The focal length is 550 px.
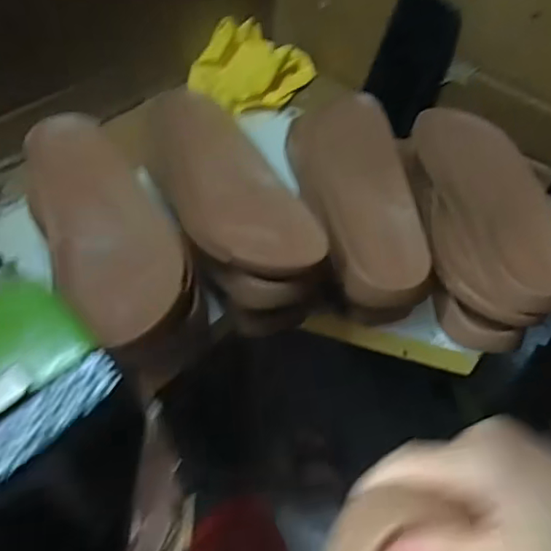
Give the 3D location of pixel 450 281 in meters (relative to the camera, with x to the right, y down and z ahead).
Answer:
(0.164, 0.006, 0.510)

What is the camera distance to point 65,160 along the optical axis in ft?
1.668

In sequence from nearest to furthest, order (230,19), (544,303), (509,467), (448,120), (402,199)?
(509,467)
(544,303)
(402,199)
(448,120)
(230,19)

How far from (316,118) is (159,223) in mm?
250

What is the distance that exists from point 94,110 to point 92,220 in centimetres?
28.2

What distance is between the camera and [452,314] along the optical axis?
51.5cm

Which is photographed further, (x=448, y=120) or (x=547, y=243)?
(x=448, y=120)

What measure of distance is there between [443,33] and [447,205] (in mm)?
231

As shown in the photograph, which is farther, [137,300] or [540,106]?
[540,106]

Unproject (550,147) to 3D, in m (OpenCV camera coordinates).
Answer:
(0.311, -0.145, 0.618)

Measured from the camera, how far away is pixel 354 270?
19.08 inches

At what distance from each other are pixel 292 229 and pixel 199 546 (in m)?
0.692

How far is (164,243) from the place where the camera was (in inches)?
17.59

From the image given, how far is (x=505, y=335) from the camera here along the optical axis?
0.490 metres

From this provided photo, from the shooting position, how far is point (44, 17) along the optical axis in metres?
0.597

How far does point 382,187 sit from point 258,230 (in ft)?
0.445

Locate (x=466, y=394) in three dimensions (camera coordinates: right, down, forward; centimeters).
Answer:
(45.3, 28.3, 130.0)

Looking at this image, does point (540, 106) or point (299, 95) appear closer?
point (540, 106)

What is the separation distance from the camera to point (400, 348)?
21.12 inches

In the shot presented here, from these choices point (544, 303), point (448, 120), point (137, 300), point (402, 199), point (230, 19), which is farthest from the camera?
point (230, 19)

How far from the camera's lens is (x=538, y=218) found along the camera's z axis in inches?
20.63

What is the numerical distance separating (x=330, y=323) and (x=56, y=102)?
418mm

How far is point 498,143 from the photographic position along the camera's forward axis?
0.586 m
